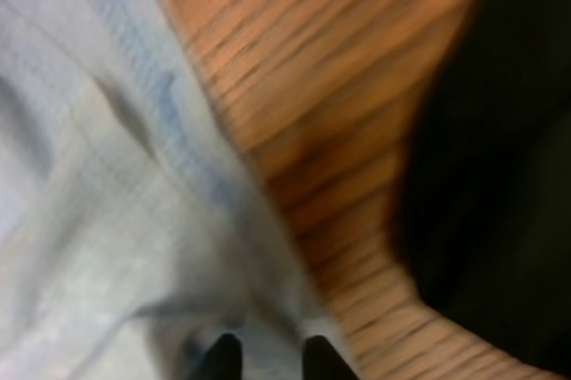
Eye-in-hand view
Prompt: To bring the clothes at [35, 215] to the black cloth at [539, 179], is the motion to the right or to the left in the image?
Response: right

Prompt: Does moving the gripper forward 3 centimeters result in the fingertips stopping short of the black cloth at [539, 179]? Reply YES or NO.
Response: NO

